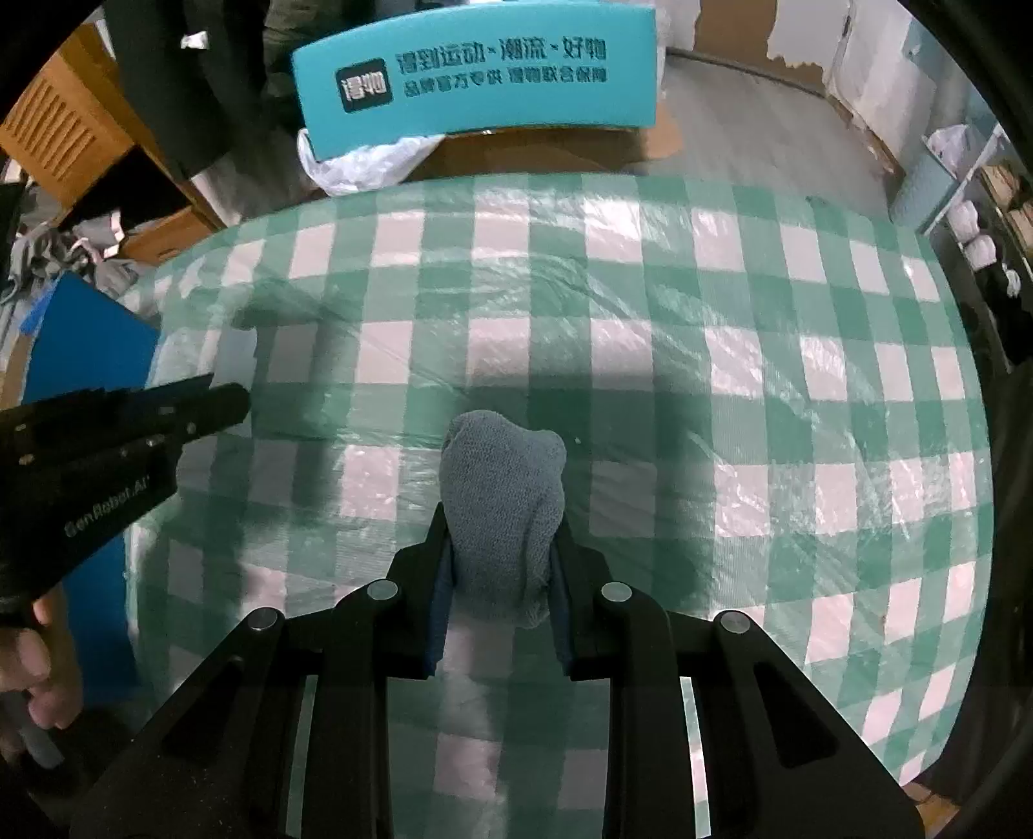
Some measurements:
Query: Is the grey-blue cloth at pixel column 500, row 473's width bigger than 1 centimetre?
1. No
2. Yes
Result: 2
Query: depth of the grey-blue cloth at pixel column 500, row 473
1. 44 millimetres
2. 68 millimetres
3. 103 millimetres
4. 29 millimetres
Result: 3
